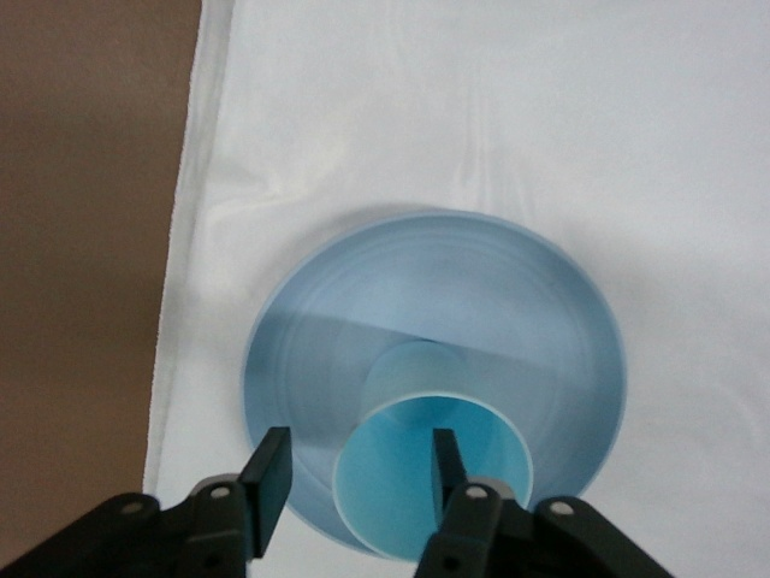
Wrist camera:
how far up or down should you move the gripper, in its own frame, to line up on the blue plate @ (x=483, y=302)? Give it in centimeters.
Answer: Shift 5.0 centimeters up.
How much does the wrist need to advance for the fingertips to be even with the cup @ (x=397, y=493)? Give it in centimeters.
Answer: About 4.5 centimeters.
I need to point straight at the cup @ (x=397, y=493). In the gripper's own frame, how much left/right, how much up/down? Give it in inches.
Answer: It's 0.6 inches right and 1.3 inches down in the gripper's frame.
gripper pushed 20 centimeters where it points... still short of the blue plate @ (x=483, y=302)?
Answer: No
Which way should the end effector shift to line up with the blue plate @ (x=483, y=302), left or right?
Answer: Right, I think.
